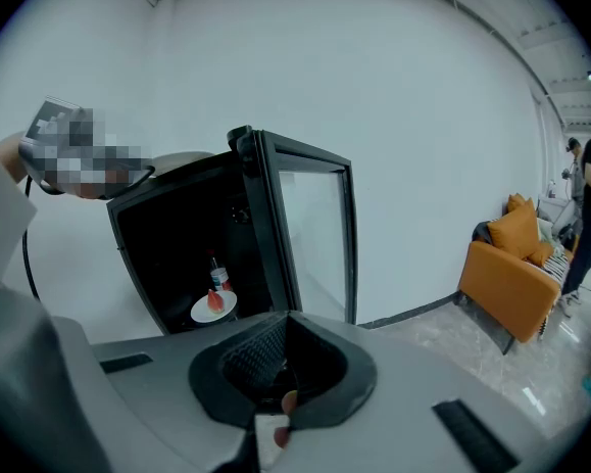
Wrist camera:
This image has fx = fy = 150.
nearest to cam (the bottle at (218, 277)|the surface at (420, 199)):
The bottle at (218, 277)
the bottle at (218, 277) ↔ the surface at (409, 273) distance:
93.4 cm
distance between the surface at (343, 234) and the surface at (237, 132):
41.9 cm
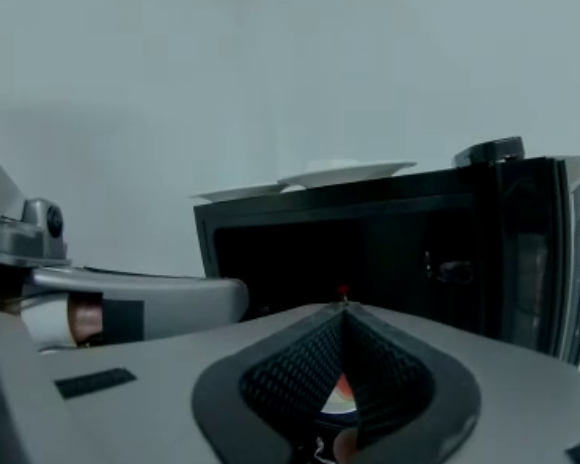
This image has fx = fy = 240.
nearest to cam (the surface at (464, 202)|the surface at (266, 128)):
The surface at (464, 202)
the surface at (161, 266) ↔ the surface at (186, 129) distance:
36.1 cm
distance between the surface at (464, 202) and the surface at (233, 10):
102.7 cm
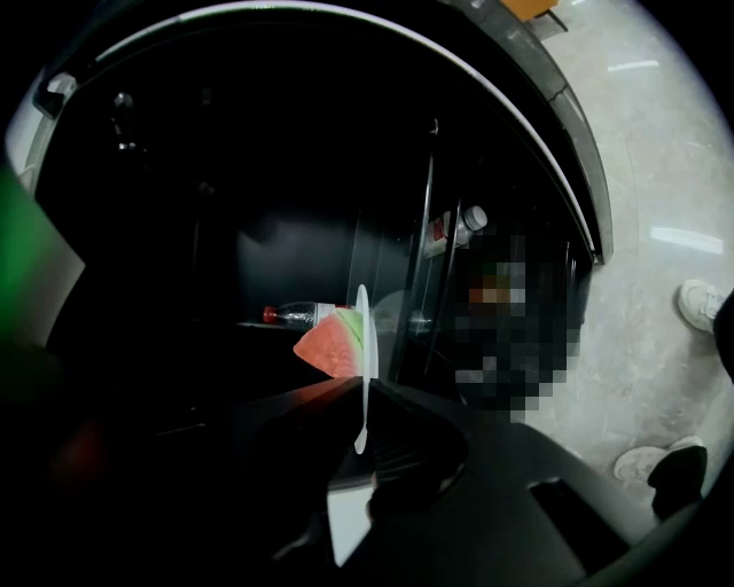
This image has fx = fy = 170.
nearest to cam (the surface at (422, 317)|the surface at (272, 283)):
The surface at (272, 283)
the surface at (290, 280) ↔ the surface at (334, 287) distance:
9.2 cm
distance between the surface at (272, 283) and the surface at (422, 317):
34.7 cm
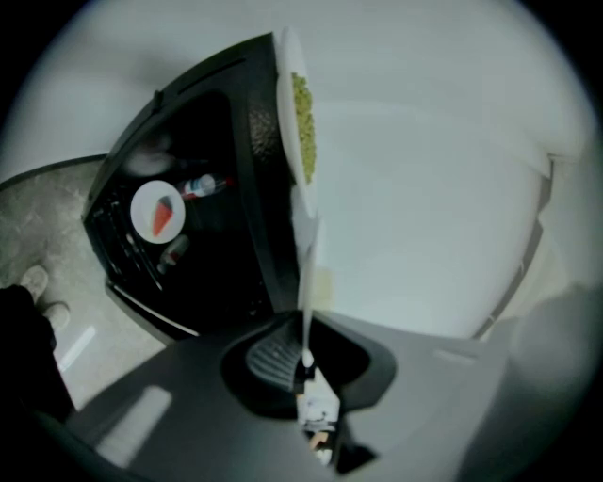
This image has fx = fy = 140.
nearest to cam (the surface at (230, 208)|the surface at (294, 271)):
The surface at (294, 271)
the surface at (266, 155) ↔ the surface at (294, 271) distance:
9.4 cm
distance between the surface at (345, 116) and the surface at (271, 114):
42.3 cm
